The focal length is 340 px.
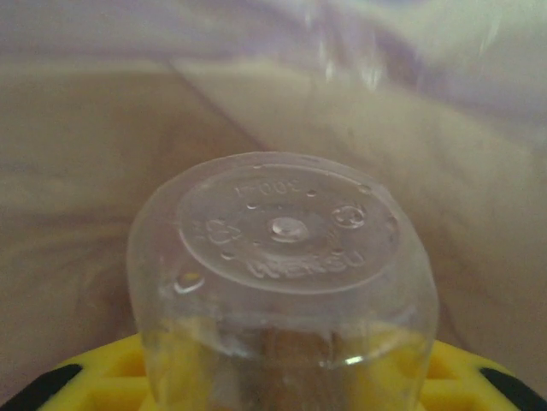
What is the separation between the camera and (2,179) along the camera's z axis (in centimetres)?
13.8

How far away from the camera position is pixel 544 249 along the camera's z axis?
0.167 m

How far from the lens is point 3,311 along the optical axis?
0.137 meters

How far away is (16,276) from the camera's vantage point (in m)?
0.138

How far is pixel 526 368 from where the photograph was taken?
15.5cm

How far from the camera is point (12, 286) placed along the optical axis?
13.7 centimetres
